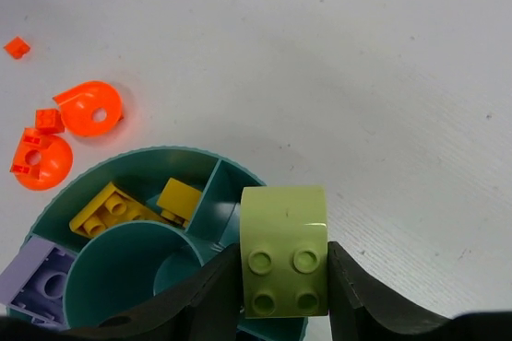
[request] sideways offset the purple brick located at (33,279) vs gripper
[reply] From here, 11.5 centimetres to the left.
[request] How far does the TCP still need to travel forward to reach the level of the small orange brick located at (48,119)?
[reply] Around 15.5 centimetres forward.
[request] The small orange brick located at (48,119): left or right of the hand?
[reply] Left, no doubt.
